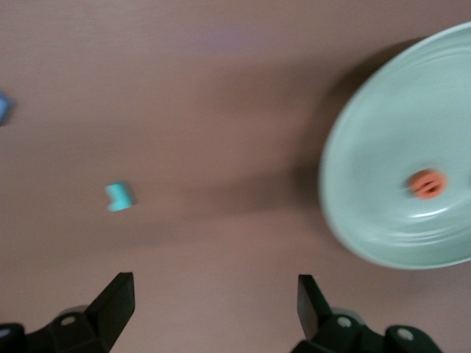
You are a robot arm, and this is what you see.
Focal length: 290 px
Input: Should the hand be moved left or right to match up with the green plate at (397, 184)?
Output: right
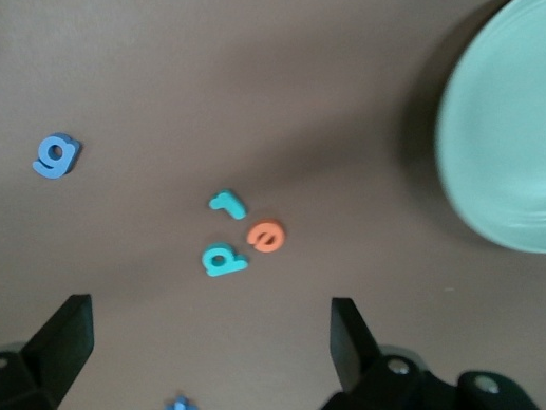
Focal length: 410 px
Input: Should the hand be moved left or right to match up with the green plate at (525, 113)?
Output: right
